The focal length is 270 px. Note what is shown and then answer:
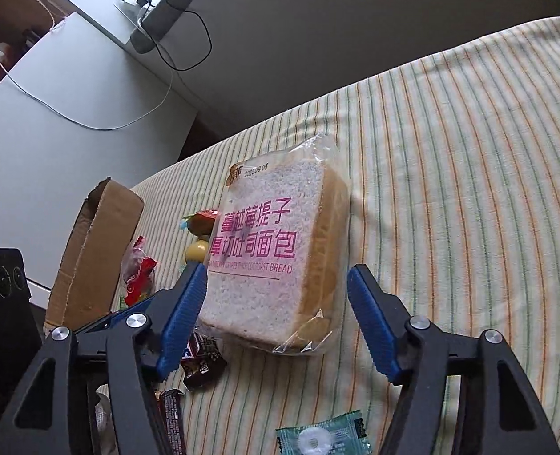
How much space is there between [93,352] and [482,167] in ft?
0.60

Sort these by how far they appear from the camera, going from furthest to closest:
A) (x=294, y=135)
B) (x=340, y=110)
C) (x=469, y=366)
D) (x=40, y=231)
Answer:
1. (x=40, y=231)
2. (x=294, y=135)
3. (x=340, y=110)
4. (x=469, y=366)

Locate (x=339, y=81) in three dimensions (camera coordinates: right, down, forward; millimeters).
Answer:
(144, -342, 573)

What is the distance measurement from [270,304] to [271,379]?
5.7 cm

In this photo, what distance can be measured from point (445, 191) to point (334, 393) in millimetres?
117

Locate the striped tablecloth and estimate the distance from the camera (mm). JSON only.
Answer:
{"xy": [495, 139], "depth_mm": 110}

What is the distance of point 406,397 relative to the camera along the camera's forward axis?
5.3cm

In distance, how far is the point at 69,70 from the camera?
1.380 ft

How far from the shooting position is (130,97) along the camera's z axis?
0.57 meters

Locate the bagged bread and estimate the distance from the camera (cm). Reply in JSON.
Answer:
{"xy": [272, 255], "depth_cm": 12.8}

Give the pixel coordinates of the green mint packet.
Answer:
(324,444)

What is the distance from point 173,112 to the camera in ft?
2.24

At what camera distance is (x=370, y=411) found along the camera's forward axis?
4.00 inches

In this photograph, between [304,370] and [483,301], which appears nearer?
[483,301]

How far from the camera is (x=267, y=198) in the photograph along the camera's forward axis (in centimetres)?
14.2

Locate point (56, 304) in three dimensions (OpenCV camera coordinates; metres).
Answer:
(-0.381, 0.148, 0.343)

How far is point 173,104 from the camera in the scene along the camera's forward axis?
0.68 meters

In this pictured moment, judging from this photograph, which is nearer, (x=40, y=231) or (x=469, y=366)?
(x=469, y=366)

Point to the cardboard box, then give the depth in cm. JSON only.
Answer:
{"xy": [94, 255], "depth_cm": 28.4}

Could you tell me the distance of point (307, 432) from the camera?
0.11 metres

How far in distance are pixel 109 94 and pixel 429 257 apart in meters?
0.72
